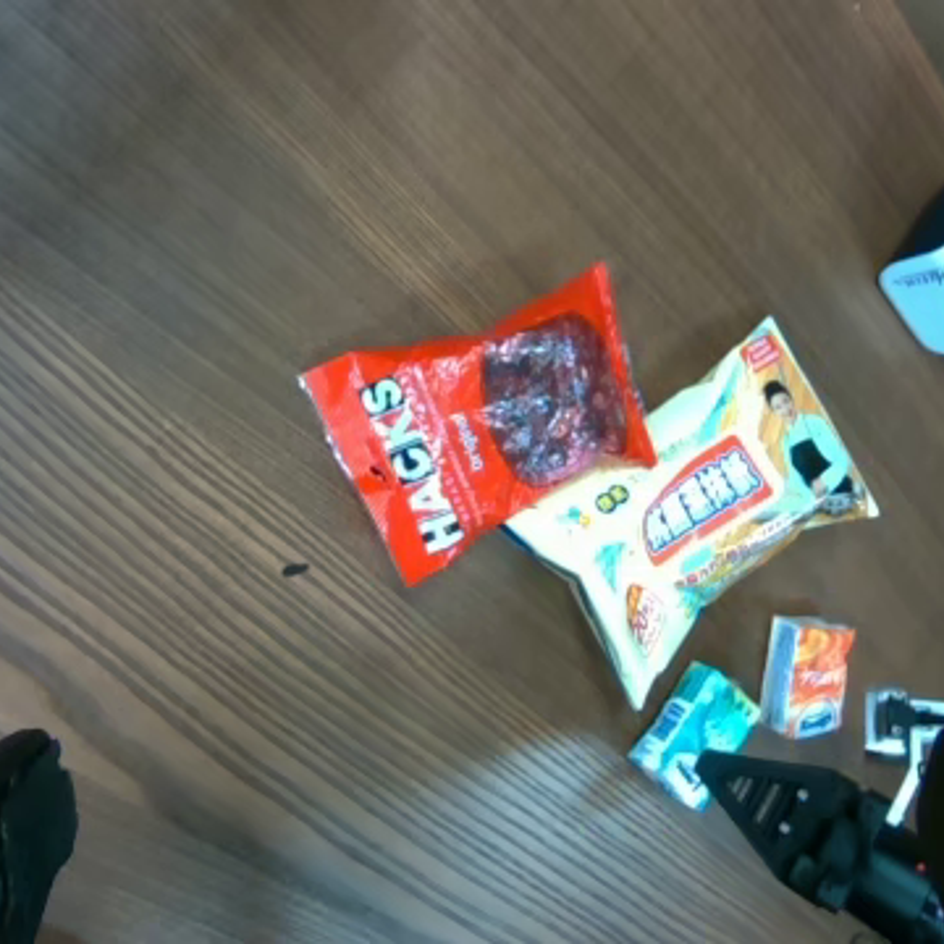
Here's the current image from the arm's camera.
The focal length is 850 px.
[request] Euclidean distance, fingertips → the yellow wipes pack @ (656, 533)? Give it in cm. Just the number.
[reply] 38.6
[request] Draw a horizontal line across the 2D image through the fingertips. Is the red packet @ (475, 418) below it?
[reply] no
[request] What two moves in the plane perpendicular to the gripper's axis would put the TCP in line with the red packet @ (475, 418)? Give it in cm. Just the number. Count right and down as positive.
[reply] -1.1, 8.4
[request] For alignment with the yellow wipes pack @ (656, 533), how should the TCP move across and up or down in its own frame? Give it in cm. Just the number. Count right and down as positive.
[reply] 8.8, 16.5
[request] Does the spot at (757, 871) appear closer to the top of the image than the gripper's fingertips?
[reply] no
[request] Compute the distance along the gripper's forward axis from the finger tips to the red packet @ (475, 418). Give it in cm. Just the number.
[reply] 30.9
